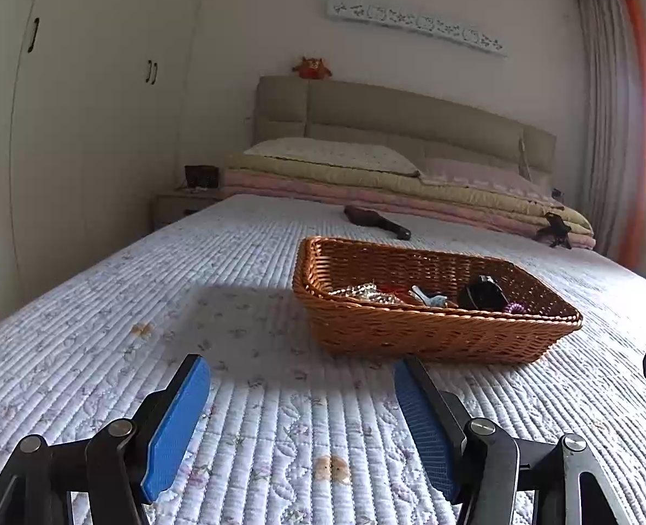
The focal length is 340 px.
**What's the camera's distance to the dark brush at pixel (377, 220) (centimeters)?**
91.0 cm.

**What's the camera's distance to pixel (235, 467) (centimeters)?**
15.7 cm.

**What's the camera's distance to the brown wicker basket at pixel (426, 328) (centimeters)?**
25.4 cm.

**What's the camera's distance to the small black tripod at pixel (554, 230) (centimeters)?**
119.9 cm.

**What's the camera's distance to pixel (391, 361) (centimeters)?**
28.3 cm.

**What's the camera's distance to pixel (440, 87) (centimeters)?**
177.9 cm.

